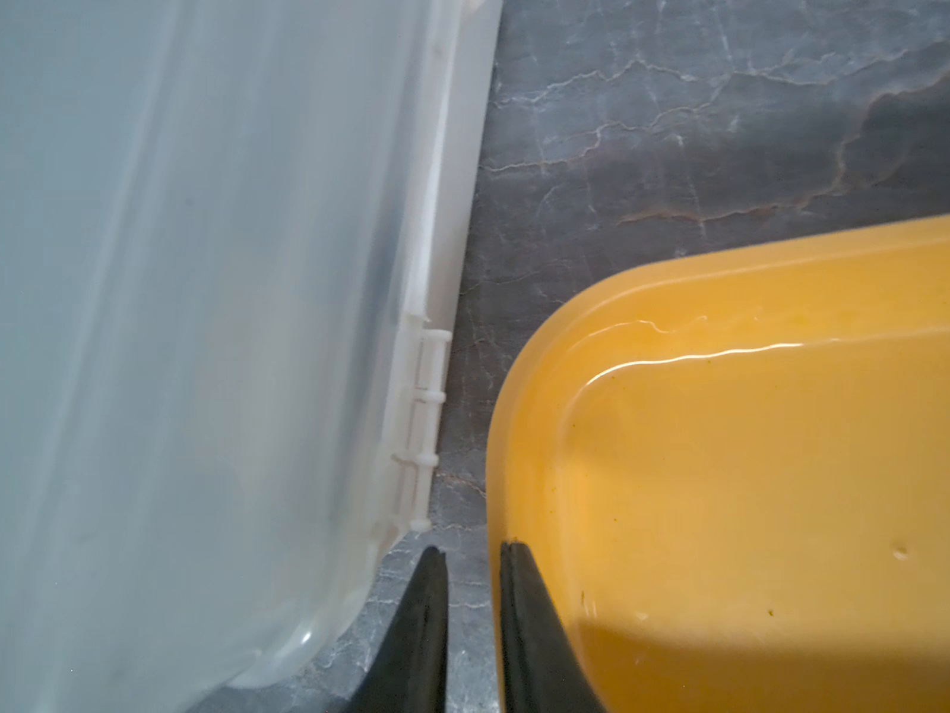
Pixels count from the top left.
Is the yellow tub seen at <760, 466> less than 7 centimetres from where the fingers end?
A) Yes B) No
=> B)
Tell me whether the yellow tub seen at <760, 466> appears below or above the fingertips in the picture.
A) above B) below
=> A)
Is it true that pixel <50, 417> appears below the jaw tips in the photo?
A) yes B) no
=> B)
